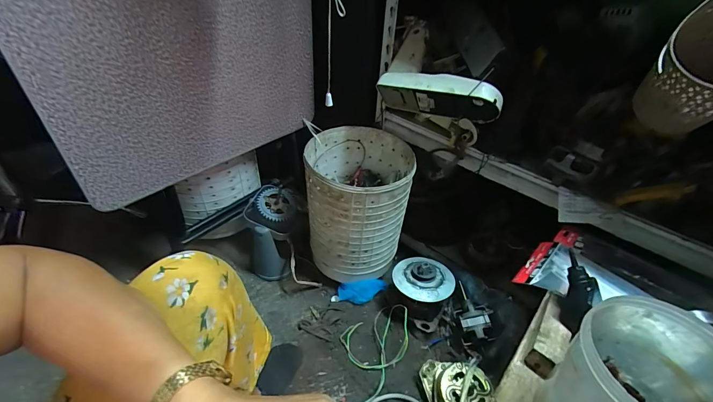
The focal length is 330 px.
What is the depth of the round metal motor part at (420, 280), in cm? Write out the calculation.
Opposite edges: (392, 279), (456, 280)
True span ~ 16.0 cm
Apparent span = sqrt((456 - 392)**2 + (280 - 279)**2) = 64 px
Distance from the camera = focal length * true span / apparent span = 330 * 16.0 / 64 = 82.5 cm
